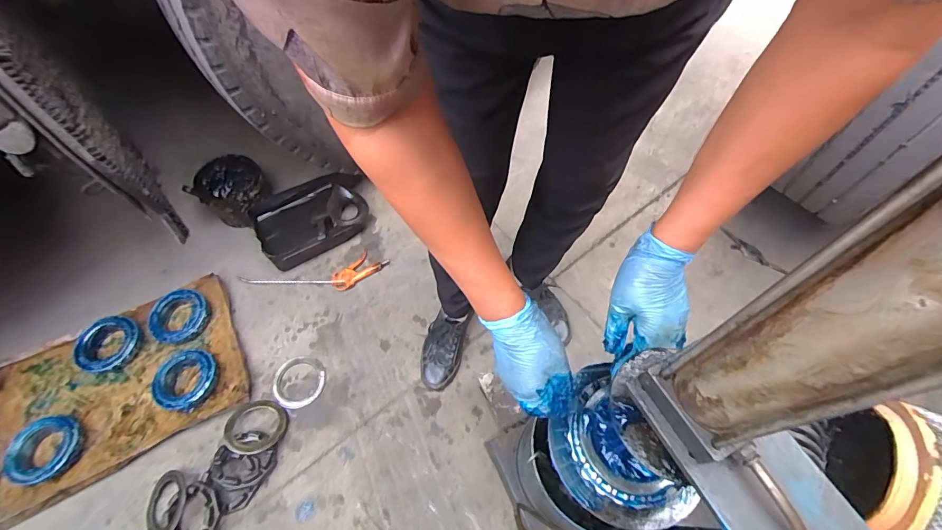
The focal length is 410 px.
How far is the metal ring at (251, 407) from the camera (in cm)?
91.7
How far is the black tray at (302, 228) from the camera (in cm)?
118.9
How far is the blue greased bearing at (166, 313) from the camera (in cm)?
104.4
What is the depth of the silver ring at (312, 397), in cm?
98.9
